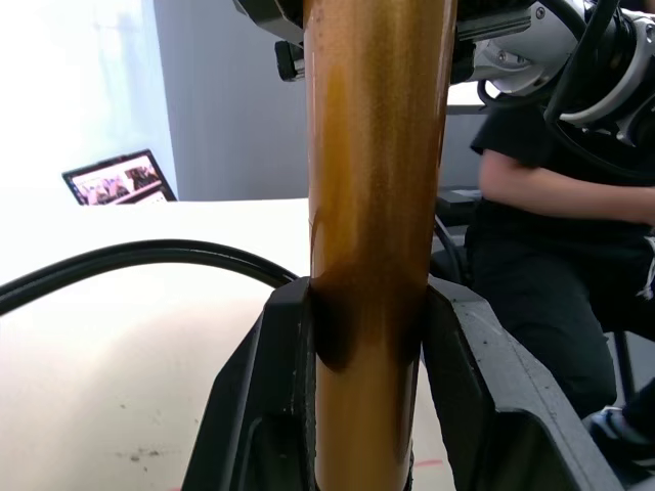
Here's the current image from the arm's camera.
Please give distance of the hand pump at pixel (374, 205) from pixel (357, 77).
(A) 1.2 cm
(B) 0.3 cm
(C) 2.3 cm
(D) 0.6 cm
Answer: (C)
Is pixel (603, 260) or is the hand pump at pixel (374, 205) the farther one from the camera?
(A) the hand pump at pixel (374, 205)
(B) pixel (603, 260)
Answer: (B)
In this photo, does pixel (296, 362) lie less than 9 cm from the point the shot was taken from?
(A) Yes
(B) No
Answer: (A)
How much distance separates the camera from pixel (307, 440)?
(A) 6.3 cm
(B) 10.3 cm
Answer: (A)
